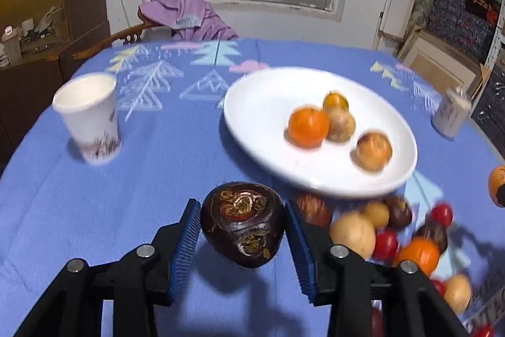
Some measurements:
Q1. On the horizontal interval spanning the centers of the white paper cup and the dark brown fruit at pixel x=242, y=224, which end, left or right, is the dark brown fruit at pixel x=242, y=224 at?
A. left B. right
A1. B.

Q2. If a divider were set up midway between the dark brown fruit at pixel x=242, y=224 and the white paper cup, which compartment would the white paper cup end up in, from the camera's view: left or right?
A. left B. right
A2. A.

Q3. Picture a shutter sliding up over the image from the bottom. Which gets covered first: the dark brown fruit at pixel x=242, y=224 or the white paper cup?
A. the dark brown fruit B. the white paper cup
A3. A.

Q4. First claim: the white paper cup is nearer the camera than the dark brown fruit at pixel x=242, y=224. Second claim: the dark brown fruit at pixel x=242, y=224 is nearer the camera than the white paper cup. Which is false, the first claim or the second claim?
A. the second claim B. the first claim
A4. B.

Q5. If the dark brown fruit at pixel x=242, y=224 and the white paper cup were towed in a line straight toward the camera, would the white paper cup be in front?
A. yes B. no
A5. B.

